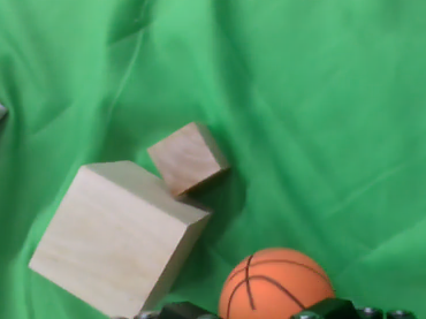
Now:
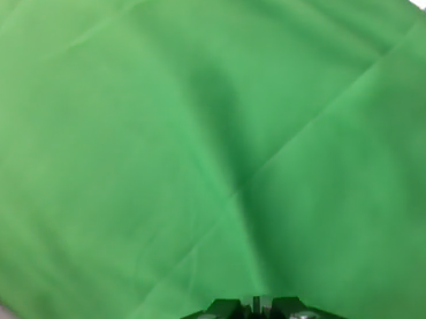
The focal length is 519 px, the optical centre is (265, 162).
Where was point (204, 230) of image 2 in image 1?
[176, 8]
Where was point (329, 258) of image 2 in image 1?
[297, 52]
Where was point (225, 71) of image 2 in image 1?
out of view
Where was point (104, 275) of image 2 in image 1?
[68, 42]
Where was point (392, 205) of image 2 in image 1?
[367, 5]
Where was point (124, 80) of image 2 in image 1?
out of view
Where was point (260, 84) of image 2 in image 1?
out of view
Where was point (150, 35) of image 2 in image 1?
out of view
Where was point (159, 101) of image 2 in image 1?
out of view
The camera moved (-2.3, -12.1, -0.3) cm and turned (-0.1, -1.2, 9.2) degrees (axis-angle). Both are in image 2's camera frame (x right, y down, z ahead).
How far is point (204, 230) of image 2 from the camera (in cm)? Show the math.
Match in image 1: (176, 8)
Lens distortion: small
Without the rotation = (176, 8) rotated by (0.1, 1.2, -9.2) degrees = (164, 23)
Shift in y = 23 - 230 = -207 px
Pixels from centre = 23 - 162 = -139 px
Depth = (focal length * move down - pixels from centre * move ahead) / shift = (519 * (-12.1) - (-139) * (-0.3)) / (-207) = (-6279.9 - 41.7) / (-207) = -6321.6 / (-207) = 30.5 cm
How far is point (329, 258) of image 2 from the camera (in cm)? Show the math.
Match in image 1: (297, 52)
Lens distortion: small
Without the rotation = (297, 52) rotated by (0.1, 1.2, -9.2) degrees = (290, 46)
Shift in y = 46 - 258 = -212 px
Pixels from centre = 46 - 162 = -116 px
Depth = (focal length * move down - pixels from centre * move ahead) / shift = (519 * (-12.1) - (-116) * (-0.3)) / (-212) = (-6279.9 - 34.8) / (-212) = -6314.7 / (-212) = 29.8 cm
